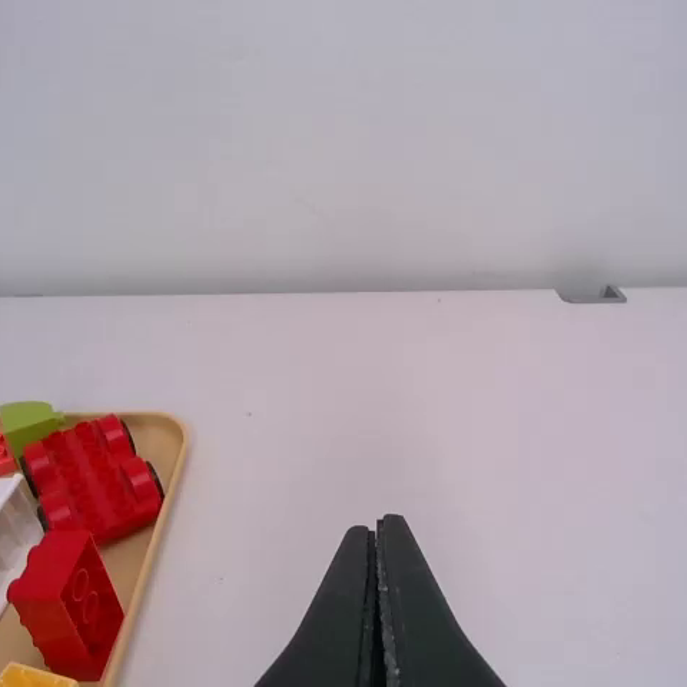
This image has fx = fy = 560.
### How far are the fingers' ends from the red brick in mm? No need to be exact. Number only.
194

